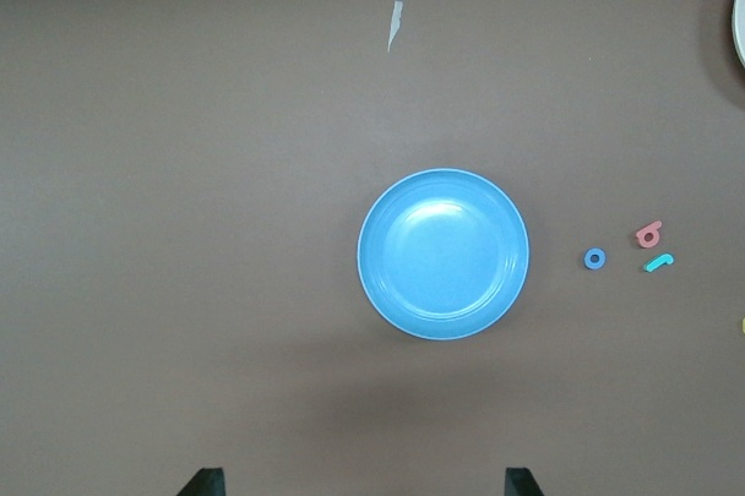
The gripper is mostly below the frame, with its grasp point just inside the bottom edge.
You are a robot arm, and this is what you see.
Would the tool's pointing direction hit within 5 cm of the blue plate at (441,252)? no
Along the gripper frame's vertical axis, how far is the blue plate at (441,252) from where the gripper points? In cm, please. up 8.2 cm
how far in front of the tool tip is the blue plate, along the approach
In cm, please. 41.0 cm
